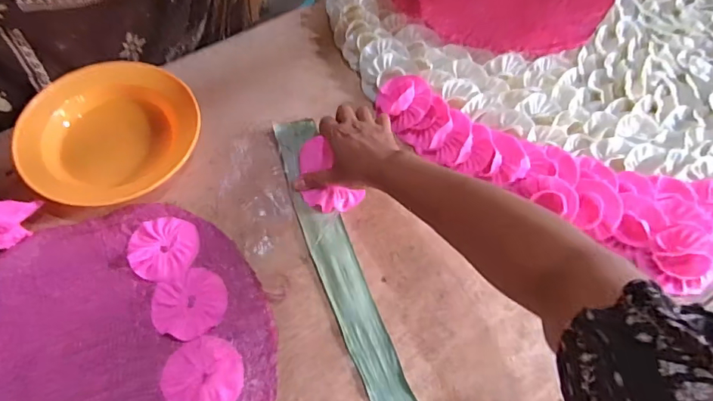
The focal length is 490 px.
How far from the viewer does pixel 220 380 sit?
486 millimetres

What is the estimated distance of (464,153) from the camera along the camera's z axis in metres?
0.629

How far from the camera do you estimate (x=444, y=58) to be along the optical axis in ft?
2.240

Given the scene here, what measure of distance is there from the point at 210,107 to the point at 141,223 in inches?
7.73

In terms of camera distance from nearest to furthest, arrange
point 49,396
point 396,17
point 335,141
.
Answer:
point 49,396 < point 335,141 < point 396,17

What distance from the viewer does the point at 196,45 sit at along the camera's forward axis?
2.301 ft

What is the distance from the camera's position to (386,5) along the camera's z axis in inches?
28.77

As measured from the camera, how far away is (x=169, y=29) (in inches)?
26.08

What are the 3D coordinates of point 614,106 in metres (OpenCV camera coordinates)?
(0.336, -0.126, 0.681)

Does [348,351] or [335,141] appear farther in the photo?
[335,141]

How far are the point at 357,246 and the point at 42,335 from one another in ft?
1.134

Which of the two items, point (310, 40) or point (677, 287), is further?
point (310, 40)

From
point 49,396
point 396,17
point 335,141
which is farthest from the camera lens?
point 396,17

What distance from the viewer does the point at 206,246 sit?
0.552 m

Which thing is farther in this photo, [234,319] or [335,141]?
[335,141]

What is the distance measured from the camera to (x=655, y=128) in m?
0.673

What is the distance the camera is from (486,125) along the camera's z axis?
25.49 inches

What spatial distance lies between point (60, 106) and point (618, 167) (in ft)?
2.291

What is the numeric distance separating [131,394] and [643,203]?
59.6cm

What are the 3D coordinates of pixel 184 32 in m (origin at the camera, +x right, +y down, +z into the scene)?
(-0.251, -0.242, 0.677)

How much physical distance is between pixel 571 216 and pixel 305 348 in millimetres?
346

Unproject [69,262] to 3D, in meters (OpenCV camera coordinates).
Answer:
(-0.323, 0.069, 0.524)

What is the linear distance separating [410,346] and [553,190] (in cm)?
25.6
